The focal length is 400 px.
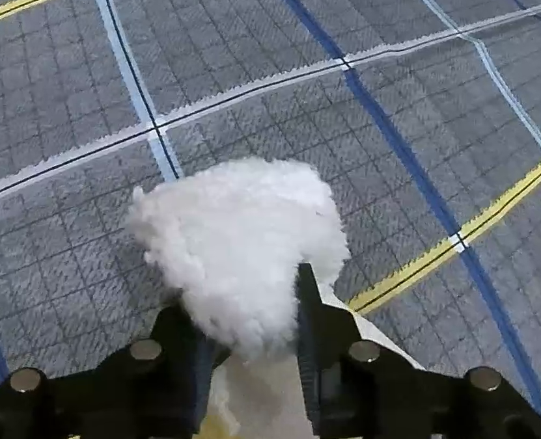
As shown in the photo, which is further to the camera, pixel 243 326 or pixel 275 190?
pixel 275 190

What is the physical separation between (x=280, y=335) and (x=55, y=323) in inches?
3.75

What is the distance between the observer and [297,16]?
0.204 meters

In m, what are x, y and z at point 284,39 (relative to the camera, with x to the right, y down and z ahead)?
(0.008, -0.095, 0.197)

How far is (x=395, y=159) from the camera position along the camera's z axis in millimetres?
183

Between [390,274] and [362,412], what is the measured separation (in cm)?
9.9

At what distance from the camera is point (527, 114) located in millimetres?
210

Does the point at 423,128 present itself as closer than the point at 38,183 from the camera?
No

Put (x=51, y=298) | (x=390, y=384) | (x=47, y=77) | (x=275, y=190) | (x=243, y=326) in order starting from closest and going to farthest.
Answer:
(x=390, y=384), (x=243, y=326), (x=275, y=190), (x=51, y=298), (x=47, y=77)

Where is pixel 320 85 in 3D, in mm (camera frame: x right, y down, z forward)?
(26, -66, 190)

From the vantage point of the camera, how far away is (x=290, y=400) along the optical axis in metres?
0.112

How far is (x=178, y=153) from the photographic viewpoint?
168 millimetres

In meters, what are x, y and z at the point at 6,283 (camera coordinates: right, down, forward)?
(-0.109, 0.031, 0.139)

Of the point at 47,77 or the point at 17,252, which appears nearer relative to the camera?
the point at 17,252

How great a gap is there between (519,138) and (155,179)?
204 mm

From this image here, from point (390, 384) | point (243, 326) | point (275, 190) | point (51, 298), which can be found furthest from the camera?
point (51, 298)

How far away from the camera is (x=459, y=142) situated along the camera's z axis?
7.58 inches

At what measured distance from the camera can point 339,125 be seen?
0.184 metres

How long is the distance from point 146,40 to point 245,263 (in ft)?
0.464

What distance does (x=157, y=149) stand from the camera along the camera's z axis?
0.550 ft

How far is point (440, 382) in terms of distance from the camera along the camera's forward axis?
77 millimetres

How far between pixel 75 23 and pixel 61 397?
19.0 cm

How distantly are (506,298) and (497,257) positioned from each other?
0.81 inches
